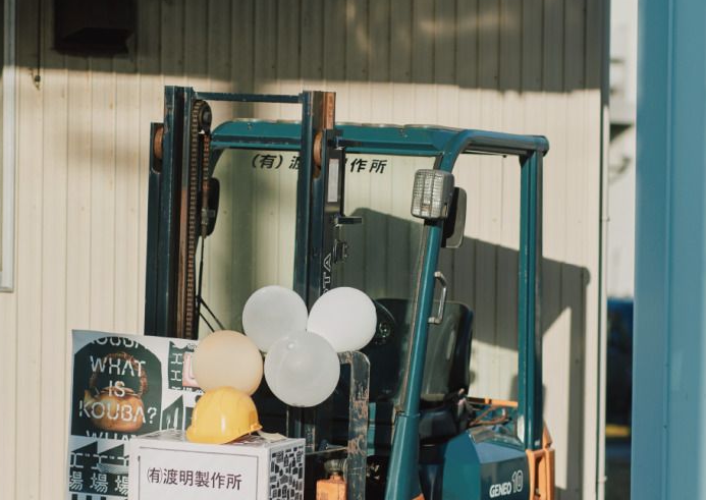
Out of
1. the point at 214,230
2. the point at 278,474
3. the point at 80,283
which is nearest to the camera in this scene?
the point at 278,474

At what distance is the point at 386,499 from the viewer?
763 cm

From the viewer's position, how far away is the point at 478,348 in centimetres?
1030

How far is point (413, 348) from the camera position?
25.6 feet

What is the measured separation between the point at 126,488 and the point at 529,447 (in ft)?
7.96

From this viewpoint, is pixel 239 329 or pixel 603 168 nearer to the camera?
pixel 239 329

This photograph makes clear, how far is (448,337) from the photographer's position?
835 centimetres

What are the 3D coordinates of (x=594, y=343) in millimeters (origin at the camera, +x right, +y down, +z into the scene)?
(1491, 578, 10483)

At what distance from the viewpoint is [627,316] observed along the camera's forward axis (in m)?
26.9

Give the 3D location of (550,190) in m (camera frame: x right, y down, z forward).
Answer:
(1.21, -0.36, 10.41)

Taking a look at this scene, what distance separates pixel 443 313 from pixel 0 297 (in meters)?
3.11

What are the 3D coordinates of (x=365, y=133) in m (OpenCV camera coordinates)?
(0.06, -0.55, 8.20)

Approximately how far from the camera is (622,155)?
41.5 meters

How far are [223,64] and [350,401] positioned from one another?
3361 mm

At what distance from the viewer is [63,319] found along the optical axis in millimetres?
9890

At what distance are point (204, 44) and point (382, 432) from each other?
316 cm

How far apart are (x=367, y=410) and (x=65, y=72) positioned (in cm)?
350

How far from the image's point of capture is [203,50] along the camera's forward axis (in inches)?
398

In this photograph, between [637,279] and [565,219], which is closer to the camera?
[637,279]

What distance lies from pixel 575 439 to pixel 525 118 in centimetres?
200

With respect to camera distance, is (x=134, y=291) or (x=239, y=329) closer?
(x=239, y=329)

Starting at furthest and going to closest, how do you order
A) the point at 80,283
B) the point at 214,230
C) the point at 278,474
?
1. the point at 80,283
2. the point at 214,230
3. the point at 278,474

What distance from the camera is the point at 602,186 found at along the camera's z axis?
10.5 metres
